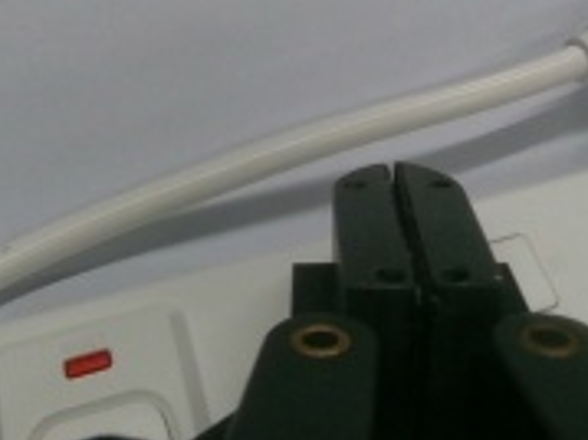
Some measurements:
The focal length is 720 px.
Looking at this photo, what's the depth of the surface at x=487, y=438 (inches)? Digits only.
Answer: 2.9
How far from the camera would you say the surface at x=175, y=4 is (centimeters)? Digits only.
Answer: 17.8
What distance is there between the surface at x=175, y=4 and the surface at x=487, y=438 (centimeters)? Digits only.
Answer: 13.8
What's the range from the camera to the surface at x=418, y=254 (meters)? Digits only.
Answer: 0.085
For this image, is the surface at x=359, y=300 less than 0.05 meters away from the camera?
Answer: no
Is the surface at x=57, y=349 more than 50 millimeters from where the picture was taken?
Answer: yes
